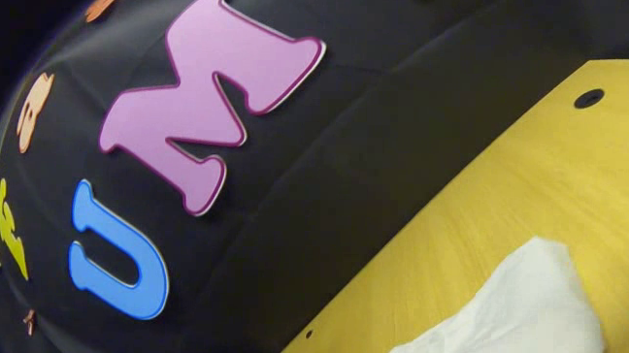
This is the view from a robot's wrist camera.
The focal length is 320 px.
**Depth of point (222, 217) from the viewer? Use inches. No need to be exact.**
Close to 22 in.

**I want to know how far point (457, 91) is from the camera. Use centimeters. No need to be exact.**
Approximately 48 cm.

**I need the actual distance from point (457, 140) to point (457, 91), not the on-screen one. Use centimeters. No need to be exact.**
roughly 10 cm

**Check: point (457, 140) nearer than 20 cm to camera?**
No.

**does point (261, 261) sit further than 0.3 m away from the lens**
Yes.

